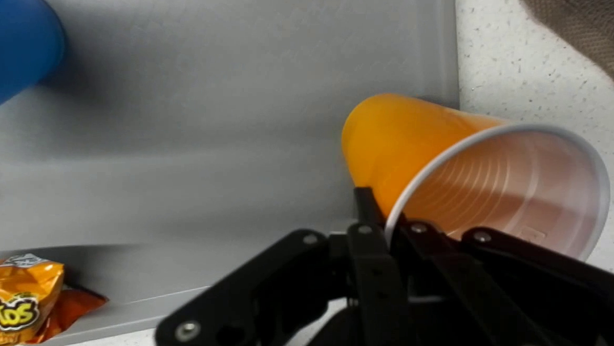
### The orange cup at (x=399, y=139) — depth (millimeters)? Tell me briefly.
The depth of the orange cup at (x=399, y=139) is 158 millimeters.

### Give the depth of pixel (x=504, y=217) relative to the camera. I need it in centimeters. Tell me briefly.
The estimated depth of pixel (x=504, y=217) from the camera is 18 centimeters.

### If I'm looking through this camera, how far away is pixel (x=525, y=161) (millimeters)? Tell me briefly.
Along the camera's viewing axis, pixel (x=525, y=161) is 173 millimeters out.

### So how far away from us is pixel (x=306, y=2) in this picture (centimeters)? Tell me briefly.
From the lens, pixel (x=306, y=2) is about 24 centimeters away.

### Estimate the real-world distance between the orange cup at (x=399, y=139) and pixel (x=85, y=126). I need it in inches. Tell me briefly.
Measured in 3D, the distance from the orange cup at (x=399, y=139) to pixel (x=85, y=126) is 9 inches.

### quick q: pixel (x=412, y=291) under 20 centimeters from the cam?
Yes.

